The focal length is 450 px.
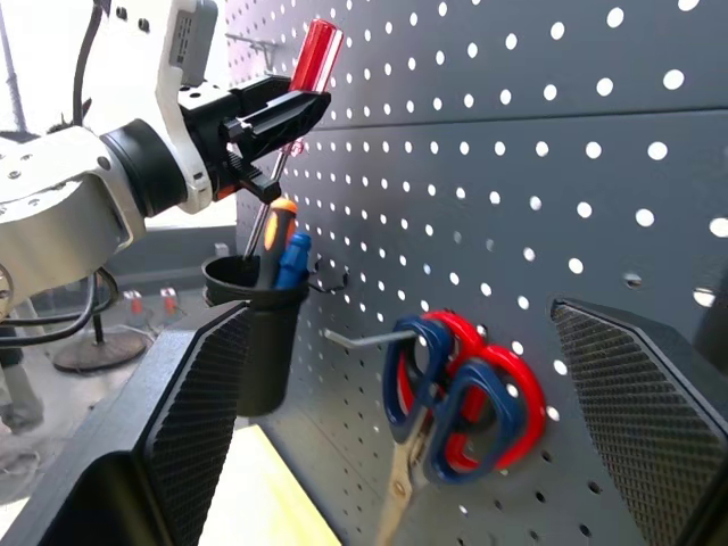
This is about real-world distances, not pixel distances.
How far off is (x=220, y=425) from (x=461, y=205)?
7.19 inches

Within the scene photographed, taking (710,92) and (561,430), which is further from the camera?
(561,430)

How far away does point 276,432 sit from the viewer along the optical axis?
1.863 feet

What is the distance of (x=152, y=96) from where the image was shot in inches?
7.89

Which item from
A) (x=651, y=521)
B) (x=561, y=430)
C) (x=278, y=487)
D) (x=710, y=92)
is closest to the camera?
(x=651, y=521)

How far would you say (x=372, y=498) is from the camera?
369 mm

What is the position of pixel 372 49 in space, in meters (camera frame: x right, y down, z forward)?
(0.009, -0.142, 0.284)

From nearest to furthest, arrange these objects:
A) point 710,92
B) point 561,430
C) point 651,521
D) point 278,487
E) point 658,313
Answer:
1. point 651,521
2. point 710,92
3. point 658,313
4. point 561,430
5. point 278,487

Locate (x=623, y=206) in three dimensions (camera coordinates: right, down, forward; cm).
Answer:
(9.9, -2.5, 16.6)

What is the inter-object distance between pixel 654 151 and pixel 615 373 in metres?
0.111

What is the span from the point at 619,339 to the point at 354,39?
28.0 centimetres

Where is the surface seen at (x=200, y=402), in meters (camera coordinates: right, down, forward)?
(-0.026, 0.022, 0.075)

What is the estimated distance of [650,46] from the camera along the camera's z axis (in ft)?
0.500

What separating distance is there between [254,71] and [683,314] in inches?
17.57

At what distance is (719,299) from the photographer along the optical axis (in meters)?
0.116

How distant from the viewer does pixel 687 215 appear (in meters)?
0.150

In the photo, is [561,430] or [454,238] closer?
[561,430]

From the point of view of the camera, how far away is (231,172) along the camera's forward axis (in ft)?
0.833

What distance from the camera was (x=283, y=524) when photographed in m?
0.451

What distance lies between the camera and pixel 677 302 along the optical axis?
15.6cm

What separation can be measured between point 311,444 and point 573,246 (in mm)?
372

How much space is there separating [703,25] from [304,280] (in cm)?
27.0

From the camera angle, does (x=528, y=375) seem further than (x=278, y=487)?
No
